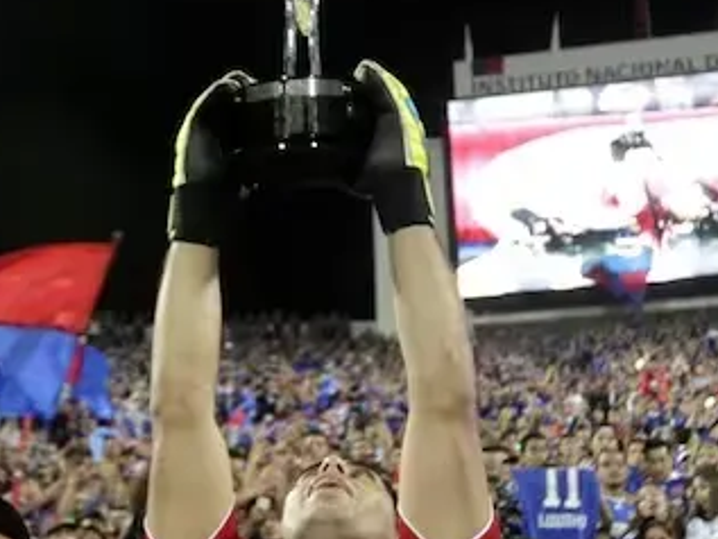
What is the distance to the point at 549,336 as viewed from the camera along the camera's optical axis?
33978mm

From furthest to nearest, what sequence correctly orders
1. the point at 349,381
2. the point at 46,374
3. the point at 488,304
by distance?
the point at 488,304 → the point at 349,381 → the point at 46,374

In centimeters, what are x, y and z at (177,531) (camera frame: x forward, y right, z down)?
(285, -38, 56)

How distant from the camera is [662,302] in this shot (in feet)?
108

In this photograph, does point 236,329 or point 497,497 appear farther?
point 236,329

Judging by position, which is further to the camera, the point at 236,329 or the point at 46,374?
the point at 236,329

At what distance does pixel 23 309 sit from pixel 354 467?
25.9 feet

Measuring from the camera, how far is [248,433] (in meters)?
17.4

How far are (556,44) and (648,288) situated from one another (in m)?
13.6

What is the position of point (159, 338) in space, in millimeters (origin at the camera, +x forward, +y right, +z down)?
(2955, -430, 154)

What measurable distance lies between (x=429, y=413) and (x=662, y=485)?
5.72m

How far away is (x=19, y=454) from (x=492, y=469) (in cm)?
668

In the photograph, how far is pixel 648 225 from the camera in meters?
31.2

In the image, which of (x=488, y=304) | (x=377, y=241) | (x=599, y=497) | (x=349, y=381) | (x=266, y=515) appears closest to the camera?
(x=266, y=515)

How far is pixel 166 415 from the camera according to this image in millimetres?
2878

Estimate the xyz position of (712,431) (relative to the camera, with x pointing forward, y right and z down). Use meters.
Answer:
(12.48, 3.46, 1.58)

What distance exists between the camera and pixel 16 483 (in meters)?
10.9

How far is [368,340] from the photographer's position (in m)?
34.4

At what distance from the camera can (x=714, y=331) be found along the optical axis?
30126 millimetres

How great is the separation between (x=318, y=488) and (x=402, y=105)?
2.87 ft

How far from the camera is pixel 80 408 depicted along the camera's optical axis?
1554cm

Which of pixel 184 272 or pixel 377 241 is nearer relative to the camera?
pixel 184 272

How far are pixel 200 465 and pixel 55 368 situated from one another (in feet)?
25.7
